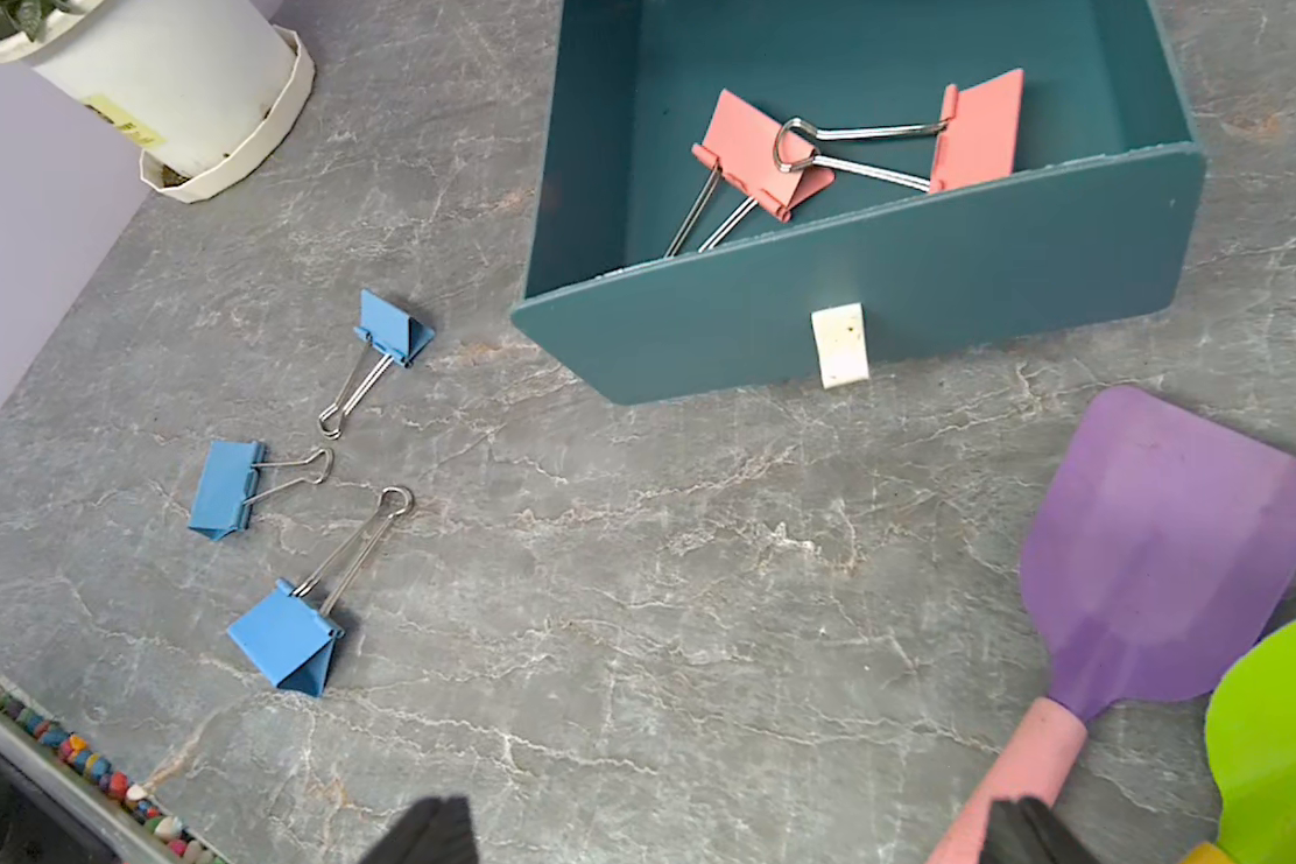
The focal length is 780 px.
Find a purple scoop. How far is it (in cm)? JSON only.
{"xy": [1183, 517], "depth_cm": 25.4}
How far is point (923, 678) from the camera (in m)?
0.275
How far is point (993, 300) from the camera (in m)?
0.228
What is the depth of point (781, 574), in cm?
31.0
